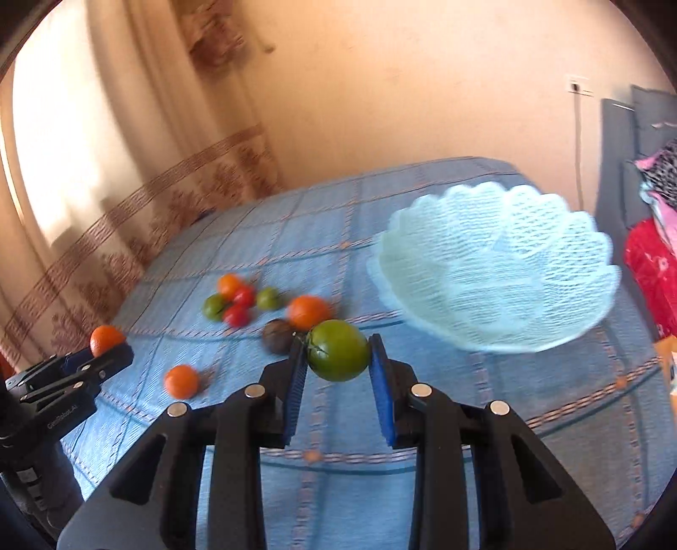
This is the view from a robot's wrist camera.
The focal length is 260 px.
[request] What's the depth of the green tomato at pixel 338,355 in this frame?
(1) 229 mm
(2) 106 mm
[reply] (2) 106 mm
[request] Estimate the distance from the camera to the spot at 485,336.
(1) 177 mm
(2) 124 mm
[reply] (1) 177 mm
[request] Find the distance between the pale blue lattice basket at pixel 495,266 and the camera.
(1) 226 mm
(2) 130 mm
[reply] (1) 226 mm
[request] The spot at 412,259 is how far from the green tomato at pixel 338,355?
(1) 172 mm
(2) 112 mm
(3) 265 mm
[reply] (1) 172 mm
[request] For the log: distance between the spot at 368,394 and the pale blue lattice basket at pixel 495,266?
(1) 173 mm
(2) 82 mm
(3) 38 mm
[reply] (1) 173 mm
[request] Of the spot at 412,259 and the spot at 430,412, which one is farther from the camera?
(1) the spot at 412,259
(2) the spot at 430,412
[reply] (1) the spot at 412,259
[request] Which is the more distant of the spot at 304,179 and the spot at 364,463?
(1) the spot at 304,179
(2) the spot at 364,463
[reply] (1) the spot at 304,179
